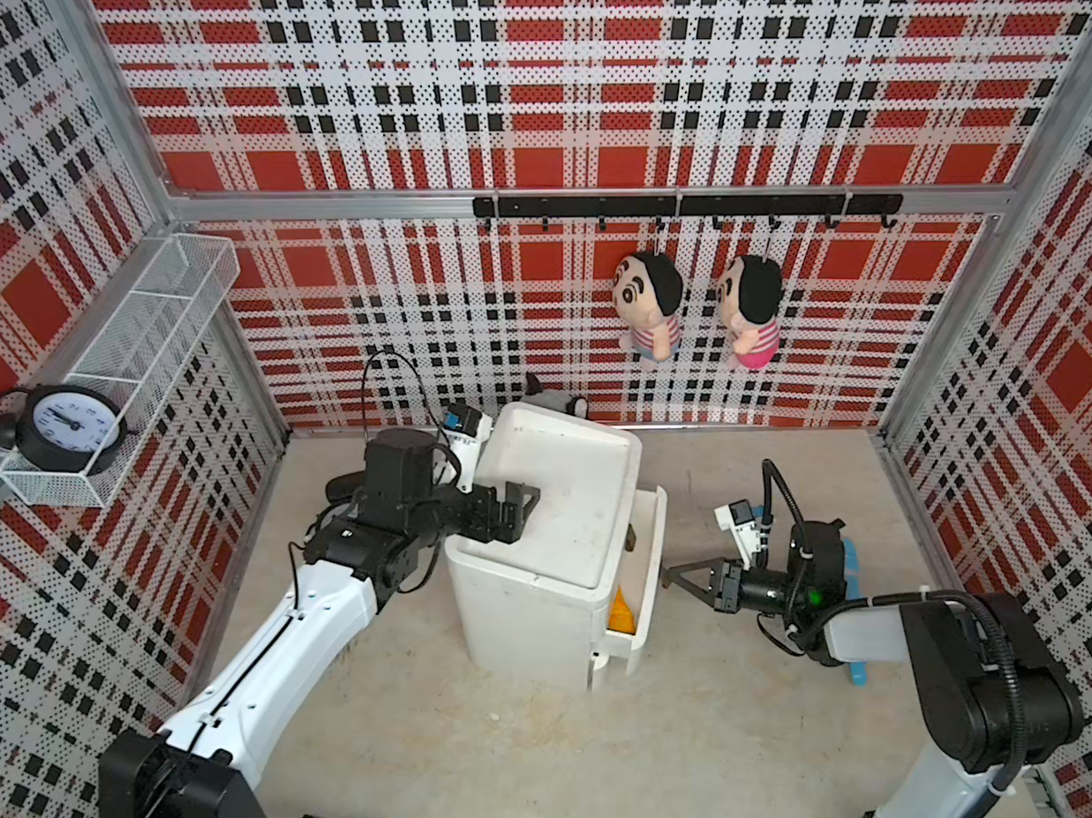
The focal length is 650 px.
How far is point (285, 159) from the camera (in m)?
0.88
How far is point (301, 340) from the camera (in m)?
1.12
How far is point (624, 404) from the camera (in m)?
1.27
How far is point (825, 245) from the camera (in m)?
1.00
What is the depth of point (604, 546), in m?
0.78
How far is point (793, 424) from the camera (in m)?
1.27
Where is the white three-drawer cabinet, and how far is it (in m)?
(546, 604), 0.733 m
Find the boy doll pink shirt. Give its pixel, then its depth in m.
(752, 288), 0.949 m
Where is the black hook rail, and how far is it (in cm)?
(603, 206), 90.5 cm
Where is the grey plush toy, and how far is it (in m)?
(574, 403), 0.974 m
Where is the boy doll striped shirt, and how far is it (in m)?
(648, 287), 0.929 m
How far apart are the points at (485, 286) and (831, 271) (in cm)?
55.4
